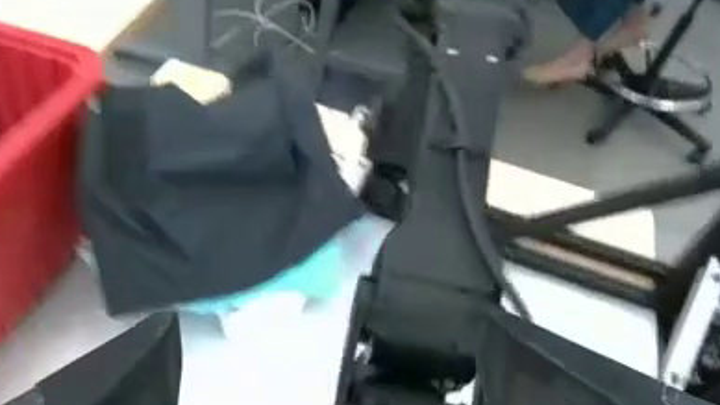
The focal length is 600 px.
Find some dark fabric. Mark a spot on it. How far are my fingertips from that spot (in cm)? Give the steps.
Where the fingertips would meet: pixel (329, 341), depth ≈ 11.0 cm
Dark fabric: pixel (217, 196), depth ≈ 59.4 cm
Forward = object depth - fingertip depth = 59.4 - 11.0 = 48.4 cm
Right of the fingertips ≈ -6.6 cm
Down from the fingertips ≈ -5.8 cm
Straight-line distance = √(forward² + right² + down²) = √(48.4² + (-6.6)² + (-5.8)²) = 49.2 cm
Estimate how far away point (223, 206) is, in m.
0.597
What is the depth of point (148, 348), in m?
0.088
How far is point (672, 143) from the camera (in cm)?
255.8
